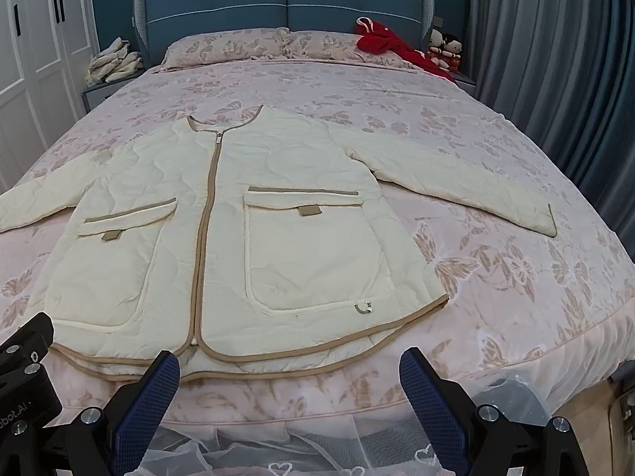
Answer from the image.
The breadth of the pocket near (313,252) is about 0.16 m.
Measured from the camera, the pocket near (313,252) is 0.33 m away.
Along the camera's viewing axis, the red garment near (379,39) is 1.17 m out.
